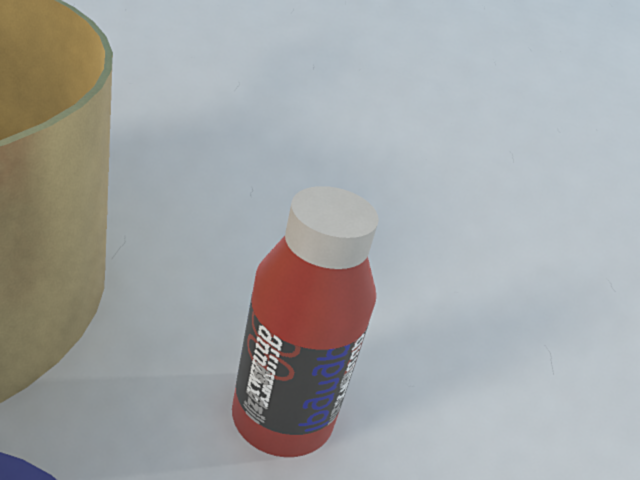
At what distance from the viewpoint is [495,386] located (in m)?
0.315

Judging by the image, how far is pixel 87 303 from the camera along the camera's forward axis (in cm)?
28.5

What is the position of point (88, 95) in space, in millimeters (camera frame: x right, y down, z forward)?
(-83, -52, 229)

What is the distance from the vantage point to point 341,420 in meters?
0.280

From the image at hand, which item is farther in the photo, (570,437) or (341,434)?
(570,437)

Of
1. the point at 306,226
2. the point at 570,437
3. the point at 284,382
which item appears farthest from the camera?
the point at 570,437

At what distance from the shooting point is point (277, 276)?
219 mm

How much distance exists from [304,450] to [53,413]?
0.101 m

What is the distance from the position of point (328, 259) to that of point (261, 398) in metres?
0.069

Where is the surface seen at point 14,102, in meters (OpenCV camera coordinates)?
(-0.162, -0.073, 0.340)

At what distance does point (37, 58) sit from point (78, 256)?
0.123 m

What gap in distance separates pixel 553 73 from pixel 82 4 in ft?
1.685

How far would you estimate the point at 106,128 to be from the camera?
257 millimetres

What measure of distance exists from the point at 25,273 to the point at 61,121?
0.057 meters

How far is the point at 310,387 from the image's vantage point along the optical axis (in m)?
0.235

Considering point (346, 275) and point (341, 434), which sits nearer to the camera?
point (346, 275)

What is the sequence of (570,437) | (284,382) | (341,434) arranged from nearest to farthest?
(284,382)
(341,434)
(570,437)

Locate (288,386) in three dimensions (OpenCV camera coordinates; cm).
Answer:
(-1.2, 5.4, 23.4)

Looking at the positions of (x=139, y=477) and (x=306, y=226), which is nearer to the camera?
(x=306, y=226)

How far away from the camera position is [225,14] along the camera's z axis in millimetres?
675

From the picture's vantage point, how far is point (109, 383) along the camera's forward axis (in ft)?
0.891

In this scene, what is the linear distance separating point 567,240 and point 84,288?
0.320m

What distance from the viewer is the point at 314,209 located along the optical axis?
21.3 cm
